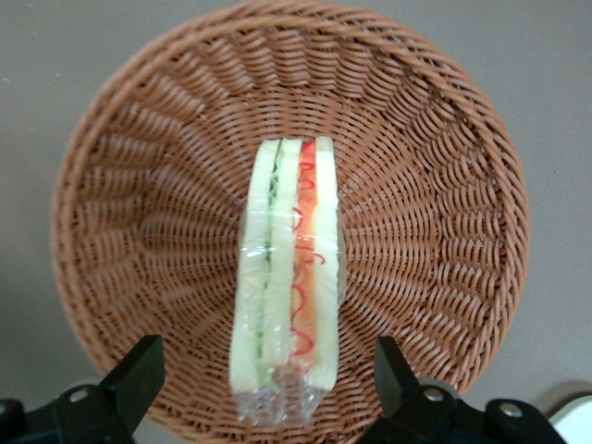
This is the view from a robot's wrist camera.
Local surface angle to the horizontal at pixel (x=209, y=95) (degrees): 61
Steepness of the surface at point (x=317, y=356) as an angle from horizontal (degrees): 33
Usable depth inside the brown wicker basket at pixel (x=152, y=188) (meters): 0.046
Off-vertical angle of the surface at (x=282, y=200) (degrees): 45
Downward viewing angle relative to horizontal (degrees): 81
